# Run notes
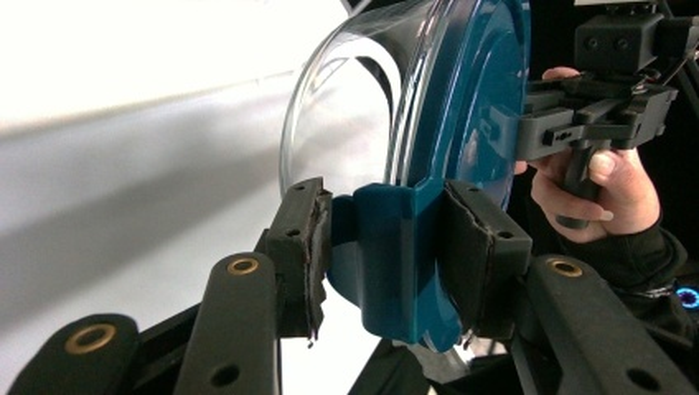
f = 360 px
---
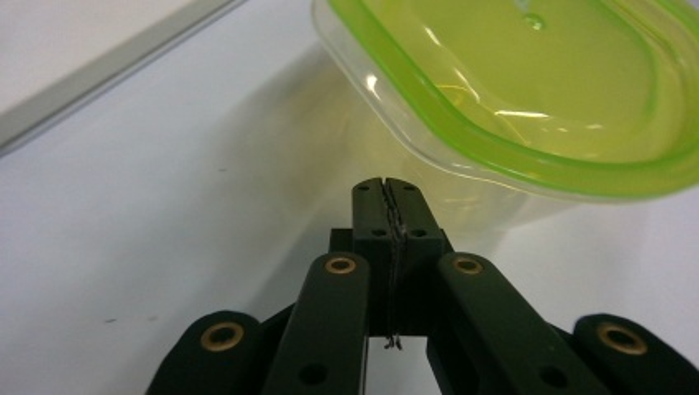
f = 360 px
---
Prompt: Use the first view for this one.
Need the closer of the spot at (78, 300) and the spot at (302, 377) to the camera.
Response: The spot at (78, 300).

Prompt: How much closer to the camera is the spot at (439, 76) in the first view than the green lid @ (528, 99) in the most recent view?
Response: 6.3 centimetres.

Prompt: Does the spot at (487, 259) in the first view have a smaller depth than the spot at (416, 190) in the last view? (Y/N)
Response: Y.

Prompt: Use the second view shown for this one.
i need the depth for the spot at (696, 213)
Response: 14.7 centimetres.

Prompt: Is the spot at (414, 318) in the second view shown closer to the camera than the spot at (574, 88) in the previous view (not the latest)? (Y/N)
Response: Y.

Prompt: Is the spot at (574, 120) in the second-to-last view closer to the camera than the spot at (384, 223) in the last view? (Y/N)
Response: N.

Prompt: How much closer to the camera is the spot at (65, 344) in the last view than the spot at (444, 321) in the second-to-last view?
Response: 4.1 centimetres.

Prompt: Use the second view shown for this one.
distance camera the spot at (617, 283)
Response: 12.6 centimetres.

